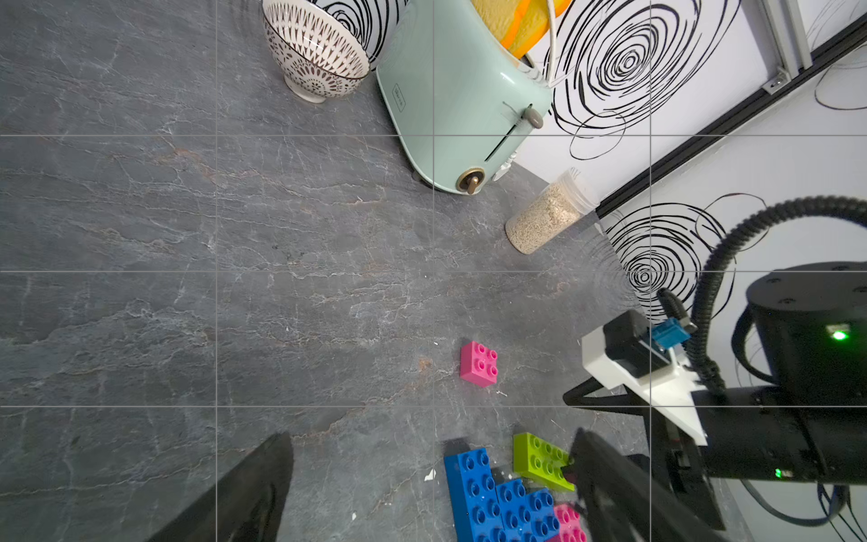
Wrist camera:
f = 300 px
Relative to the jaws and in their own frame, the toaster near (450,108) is 0.02 m to the right, 0.09 m up and 0.32 m forward.
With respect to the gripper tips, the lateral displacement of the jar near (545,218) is 0.17 m to the right.
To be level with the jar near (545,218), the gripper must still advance 0.36 m.
